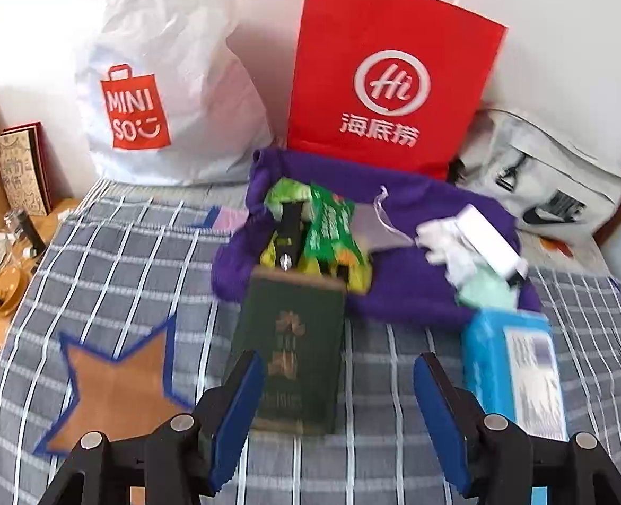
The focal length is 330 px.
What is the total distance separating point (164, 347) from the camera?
0.862 ft

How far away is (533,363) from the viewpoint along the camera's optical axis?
230 millimetres

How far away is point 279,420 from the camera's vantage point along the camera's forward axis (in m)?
0.185

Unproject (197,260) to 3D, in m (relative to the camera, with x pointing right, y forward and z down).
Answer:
(-0.119, 0.328, 0.007)

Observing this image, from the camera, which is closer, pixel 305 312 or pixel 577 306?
pixel 305 312

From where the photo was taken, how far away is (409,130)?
377 mm

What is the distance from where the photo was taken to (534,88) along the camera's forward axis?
0.399 meters

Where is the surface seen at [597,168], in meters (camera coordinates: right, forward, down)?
(0.460, 0.365, -0.150)

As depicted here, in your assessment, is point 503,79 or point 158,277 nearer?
point 158,277

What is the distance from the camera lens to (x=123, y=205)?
14.32 inches

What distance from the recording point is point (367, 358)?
283 mm

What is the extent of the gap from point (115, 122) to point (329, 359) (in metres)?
0.332

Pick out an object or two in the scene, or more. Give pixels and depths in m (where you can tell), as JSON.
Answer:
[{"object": "orange star", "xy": [121, 395], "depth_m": 0.226}, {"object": "grey checked cloth", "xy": [370, 491], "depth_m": 0.204}, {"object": "dark green box", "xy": [290, 348], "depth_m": 0.218}, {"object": "purple cloth", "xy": [396, 279], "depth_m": 0.337}, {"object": "white block", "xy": [487, 237], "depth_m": 0.301}, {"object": "cluttered wooden bedside table", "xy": [7, 289]}]

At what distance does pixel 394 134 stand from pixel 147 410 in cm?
40.1

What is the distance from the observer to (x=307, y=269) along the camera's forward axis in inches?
11.28

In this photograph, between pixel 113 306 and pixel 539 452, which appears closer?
pixel 539 452

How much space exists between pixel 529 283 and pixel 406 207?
0.188m

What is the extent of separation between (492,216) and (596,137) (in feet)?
1.177
